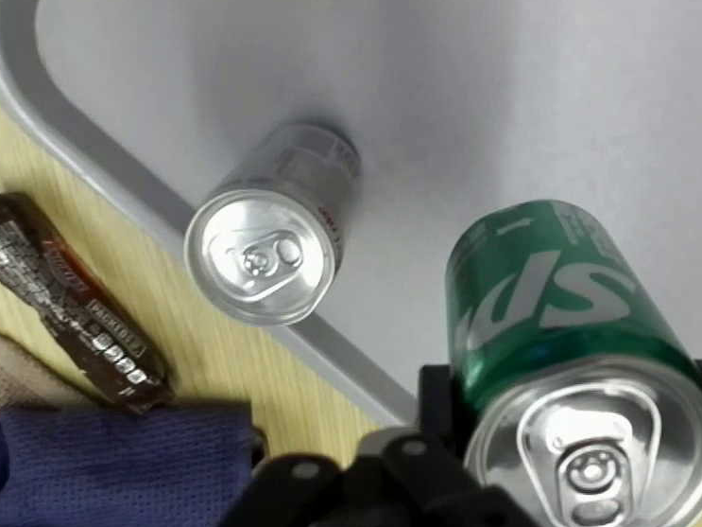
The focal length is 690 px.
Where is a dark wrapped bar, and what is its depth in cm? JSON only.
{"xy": [62, 297], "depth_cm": 34.3}
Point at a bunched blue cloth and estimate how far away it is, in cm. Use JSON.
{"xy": [72, 516], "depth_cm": 36.6}
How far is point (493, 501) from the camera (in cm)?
10.1
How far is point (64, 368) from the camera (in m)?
0.393
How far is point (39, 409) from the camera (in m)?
0.397
